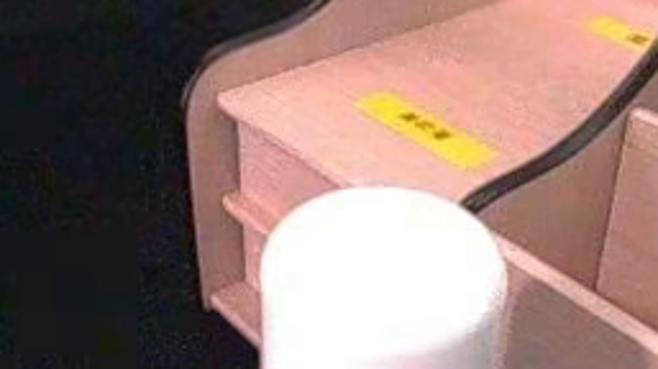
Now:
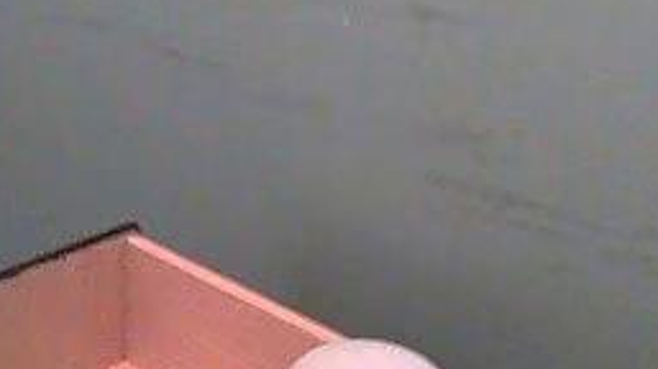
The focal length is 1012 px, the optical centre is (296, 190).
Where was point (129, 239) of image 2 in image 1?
out of view
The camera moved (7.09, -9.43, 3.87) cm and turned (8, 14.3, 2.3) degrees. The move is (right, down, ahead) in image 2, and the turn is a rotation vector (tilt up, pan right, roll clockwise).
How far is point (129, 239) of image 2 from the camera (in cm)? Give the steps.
Match in image 1: out of view, so can't triangulate
Depth by eye ≈ 36.7 cm
